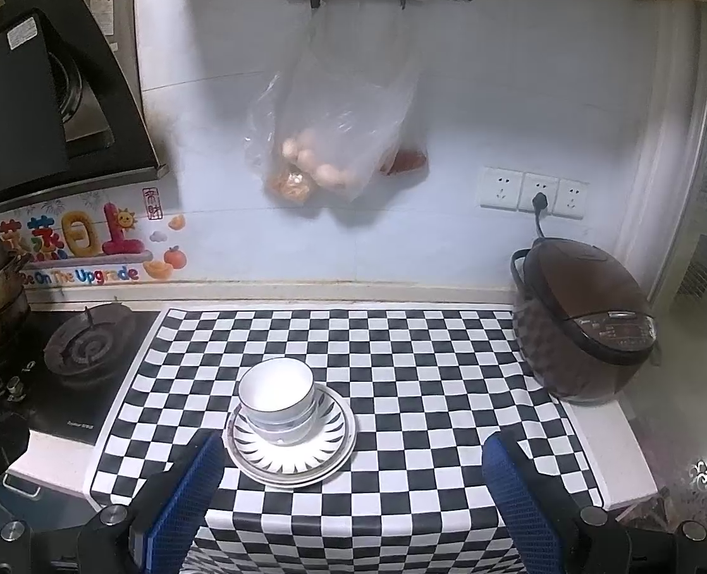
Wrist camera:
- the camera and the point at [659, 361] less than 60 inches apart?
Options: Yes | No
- Yes
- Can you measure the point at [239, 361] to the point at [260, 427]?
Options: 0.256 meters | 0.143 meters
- 0.256 meters
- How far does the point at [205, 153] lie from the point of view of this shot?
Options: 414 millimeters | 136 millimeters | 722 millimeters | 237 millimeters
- 722 millimeters
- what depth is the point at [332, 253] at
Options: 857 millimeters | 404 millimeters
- 857 millimeters
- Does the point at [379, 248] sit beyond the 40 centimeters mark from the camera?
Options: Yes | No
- Yes
